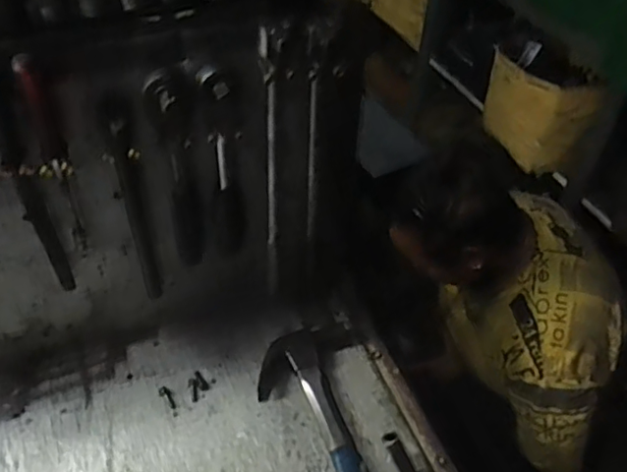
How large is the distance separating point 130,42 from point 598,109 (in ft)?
2.976

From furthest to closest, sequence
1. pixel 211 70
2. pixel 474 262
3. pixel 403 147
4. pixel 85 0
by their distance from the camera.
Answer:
pixel 403 147
pixel 474 262
pixel 211 70
pixel 85 0

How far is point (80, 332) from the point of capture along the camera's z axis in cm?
70.9

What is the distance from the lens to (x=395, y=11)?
1.632 meters

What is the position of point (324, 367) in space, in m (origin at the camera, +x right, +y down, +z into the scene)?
(0.014, 0.160, 0.718)

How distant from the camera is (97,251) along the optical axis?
631 mm

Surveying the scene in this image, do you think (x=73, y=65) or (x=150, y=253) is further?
(x=150, y=253)

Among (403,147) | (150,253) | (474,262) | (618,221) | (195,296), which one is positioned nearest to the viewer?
(150,253)

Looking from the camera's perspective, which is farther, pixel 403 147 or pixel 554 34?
pixel 403 147

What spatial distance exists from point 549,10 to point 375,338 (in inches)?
30.70

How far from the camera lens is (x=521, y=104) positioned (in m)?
1.203

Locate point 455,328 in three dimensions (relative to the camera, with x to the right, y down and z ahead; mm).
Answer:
(282, 185, 1184)

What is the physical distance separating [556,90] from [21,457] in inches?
41.70

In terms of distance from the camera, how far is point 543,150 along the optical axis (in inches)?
47.88

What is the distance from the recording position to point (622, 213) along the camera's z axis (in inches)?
45.58

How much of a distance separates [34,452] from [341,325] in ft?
1.247

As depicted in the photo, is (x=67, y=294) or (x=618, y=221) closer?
(x=67, y=294)

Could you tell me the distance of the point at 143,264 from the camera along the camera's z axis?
0.651 m

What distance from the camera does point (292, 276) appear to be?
744 mm

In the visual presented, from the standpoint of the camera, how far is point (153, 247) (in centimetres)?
64.0

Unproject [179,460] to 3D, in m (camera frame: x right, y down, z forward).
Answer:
(-0.147, 0.247, 0.642)

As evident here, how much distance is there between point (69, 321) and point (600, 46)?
97.0 centimetres

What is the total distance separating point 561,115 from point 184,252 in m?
0.832
